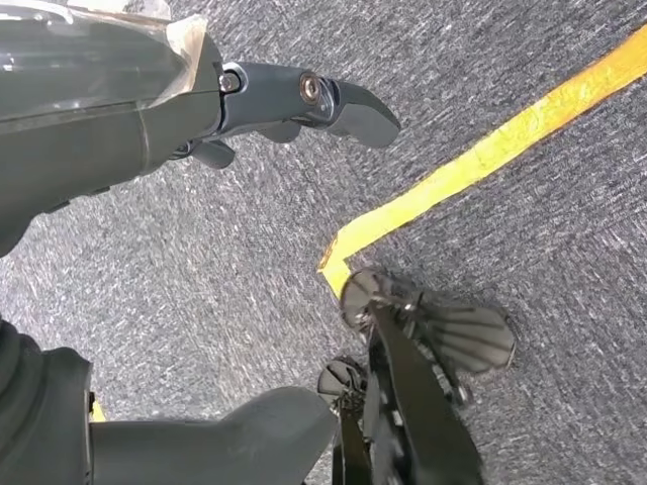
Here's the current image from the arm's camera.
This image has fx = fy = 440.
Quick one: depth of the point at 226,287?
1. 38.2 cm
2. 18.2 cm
1
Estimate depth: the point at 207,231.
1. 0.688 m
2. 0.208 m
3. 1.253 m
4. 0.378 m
4
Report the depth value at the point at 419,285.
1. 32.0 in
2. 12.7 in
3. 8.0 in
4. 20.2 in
2
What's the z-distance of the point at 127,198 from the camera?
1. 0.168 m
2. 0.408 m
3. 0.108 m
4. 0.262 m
2
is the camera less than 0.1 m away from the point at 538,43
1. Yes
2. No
2
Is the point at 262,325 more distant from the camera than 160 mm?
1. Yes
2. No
1
